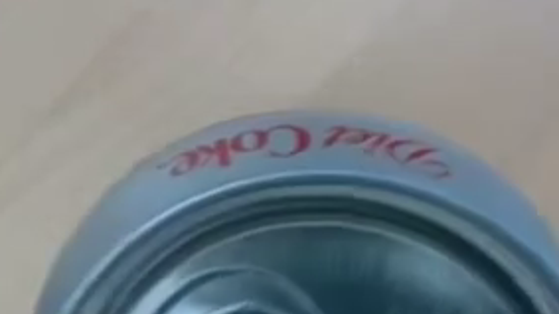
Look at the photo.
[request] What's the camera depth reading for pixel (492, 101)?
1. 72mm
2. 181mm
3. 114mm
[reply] 2.
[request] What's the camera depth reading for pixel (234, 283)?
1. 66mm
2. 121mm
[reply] 1.
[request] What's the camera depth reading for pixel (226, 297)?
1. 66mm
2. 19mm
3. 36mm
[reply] 1.
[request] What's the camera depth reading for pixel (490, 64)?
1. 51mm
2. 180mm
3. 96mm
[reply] 2.
